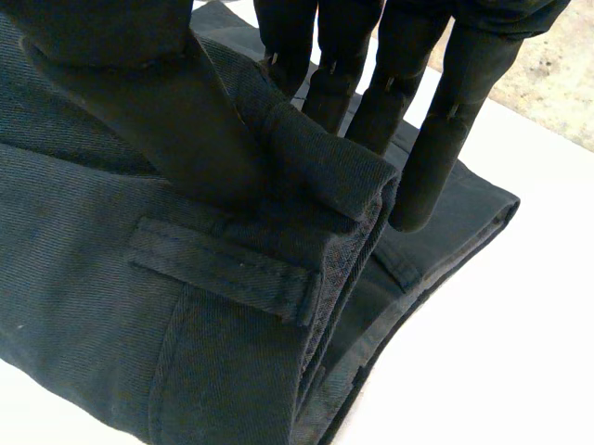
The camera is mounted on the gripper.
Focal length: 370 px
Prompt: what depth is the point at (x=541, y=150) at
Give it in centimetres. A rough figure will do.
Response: 52 cm

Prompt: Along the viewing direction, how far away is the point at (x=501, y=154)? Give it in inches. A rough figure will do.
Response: 19 in

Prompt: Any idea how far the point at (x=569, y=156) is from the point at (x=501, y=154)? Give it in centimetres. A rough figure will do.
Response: 12 cm

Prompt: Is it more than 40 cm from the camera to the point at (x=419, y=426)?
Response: nope

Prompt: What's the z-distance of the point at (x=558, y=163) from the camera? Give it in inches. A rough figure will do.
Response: 20 in

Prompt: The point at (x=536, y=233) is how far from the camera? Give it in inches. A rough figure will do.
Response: 16 in

